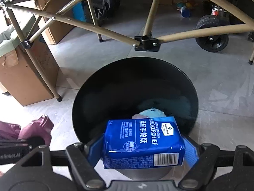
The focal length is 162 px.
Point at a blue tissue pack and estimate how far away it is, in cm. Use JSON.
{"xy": [144, 142], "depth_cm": 12.0}
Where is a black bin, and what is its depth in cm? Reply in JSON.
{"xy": [135, 80], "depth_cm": 38.2}
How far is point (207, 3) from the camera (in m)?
0.938
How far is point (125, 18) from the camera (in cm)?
102.2
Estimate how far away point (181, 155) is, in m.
0.117
